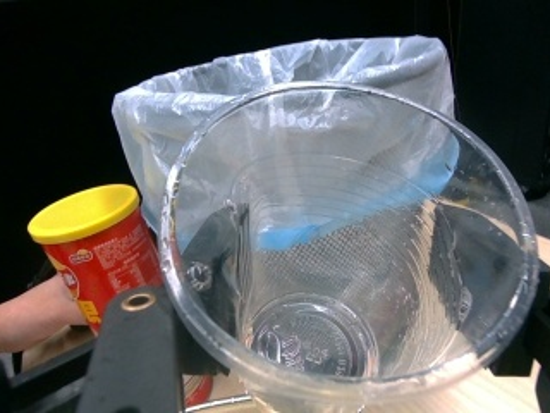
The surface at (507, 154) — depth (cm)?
156.9
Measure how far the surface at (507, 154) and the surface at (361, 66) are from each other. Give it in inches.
61.4
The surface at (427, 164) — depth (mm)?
122
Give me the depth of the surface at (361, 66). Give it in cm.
34.1
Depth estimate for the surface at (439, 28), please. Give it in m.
1.411
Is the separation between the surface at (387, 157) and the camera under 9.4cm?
nope
